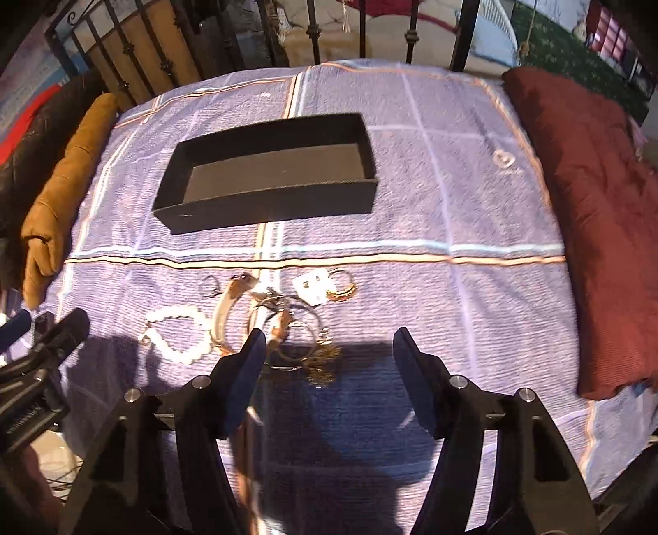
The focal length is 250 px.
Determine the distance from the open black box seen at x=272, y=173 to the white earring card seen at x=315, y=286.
Approximately 12.9cm
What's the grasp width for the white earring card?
Approximately 2.9cm
